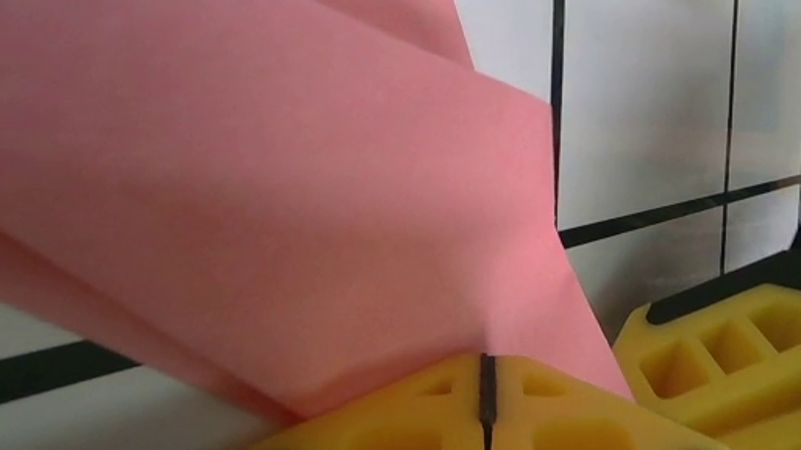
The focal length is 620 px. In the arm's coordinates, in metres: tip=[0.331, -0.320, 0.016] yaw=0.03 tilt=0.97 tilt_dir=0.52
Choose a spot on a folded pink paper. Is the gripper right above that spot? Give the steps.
Folded pink paper: pixel (217, 125)
Where the gripper would land: (451, 372)
Gap right in the picture ≈ -0.040 m
Gap up in the picture ≈ 0.039 m
Picture right, in the arm's axes = (cos(yaw), sin(yaw)) = (cos(0.03), sin(0.03)) = (1.000, 0.030)
Picture up, in the arm's axes = (-sin(yaw), cos(yaw)) = (-0.030, 1.000)
Move = gap right * picture right + gap up * picture up = -0.040 * (1.000, 0.030) + 0.039 * (-0.030, 1.000) = (-0.041, 0.038) m
Goal = tip + move = (0.331, -0.320) + (-0.041, 0.038) = (0.290, -0.282) m
Length of the move = sqrt((-0.041)^2 + 0.038^2) = 0.056 m
Lined up (within 0.02 m)? 0.056 >= 0.02, so no
